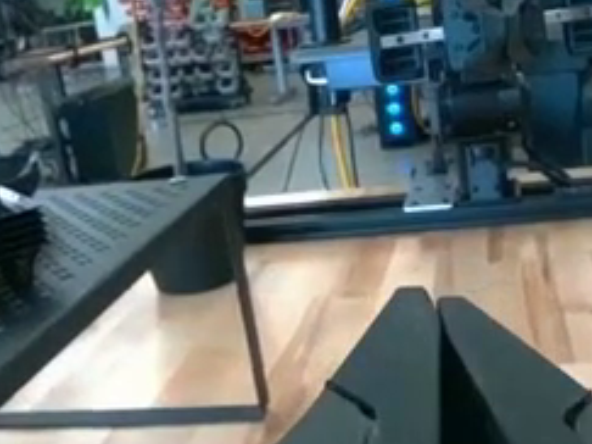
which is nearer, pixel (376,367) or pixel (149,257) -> pixel (376,367)
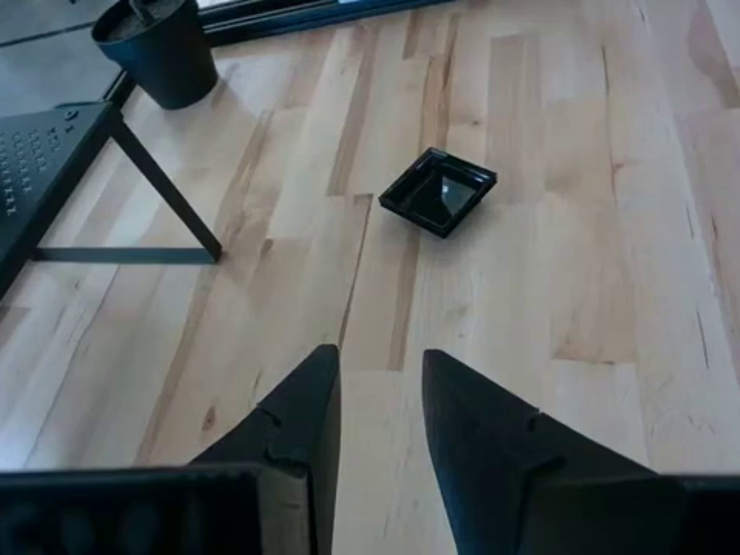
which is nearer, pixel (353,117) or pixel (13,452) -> pixel (13,452)
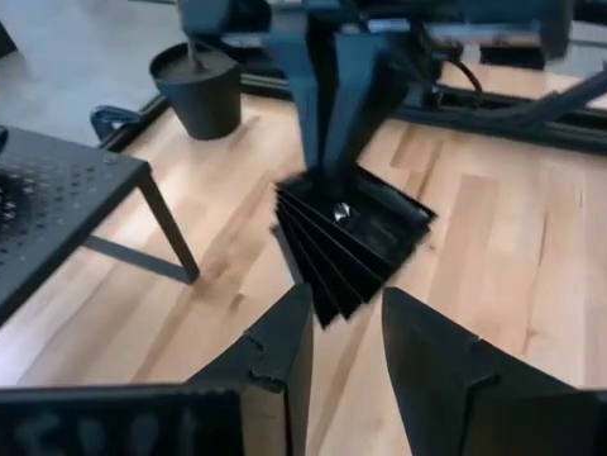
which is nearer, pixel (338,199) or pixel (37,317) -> pixel (338,199)
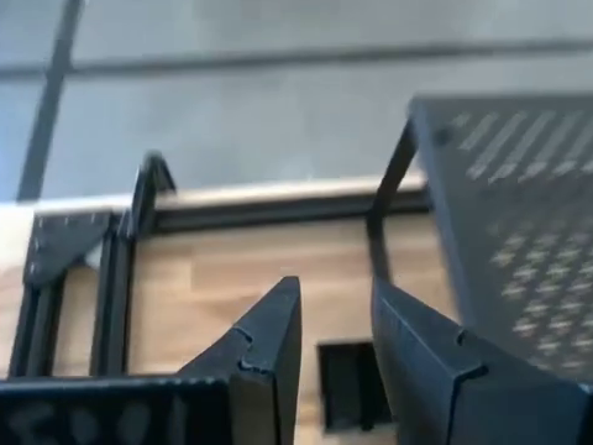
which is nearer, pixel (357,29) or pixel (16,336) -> pixel (16,336)
